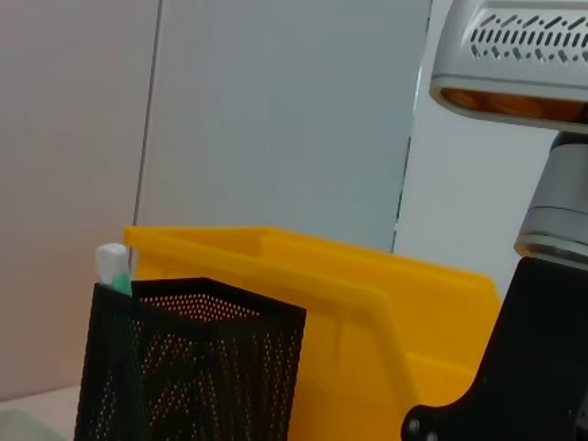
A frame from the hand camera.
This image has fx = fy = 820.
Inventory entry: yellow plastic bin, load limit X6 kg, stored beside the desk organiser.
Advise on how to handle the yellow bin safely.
Grip it firmly by its rim and keep it level, moving the black container in front of it out of the way first.

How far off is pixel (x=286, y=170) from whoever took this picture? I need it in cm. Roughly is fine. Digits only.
73

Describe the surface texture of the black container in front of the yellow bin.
It has a mesh surface covered in many small holes.

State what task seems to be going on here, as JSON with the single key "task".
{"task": "putting a pen-like item into a black holder or taking it out"}

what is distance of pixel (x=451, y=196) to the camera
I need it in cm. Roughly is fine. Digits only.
91

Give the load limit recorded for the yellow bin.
The recorded load limit for the yellow bin is X6 kg.

